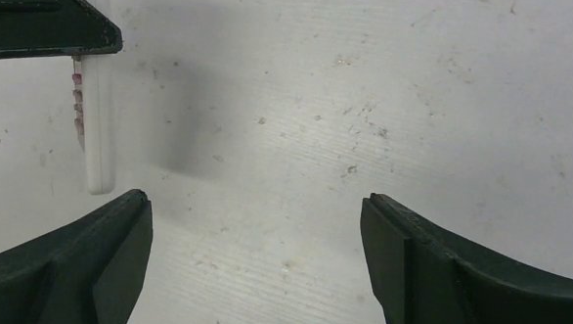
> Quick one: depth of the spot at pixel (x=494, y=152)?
286 millimetres
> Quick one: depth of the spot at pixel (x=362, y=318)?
292 millimetres
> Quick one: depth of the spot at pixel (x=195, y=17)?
356 millimetres
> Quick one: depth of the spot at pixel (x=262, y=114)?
329 millimetres
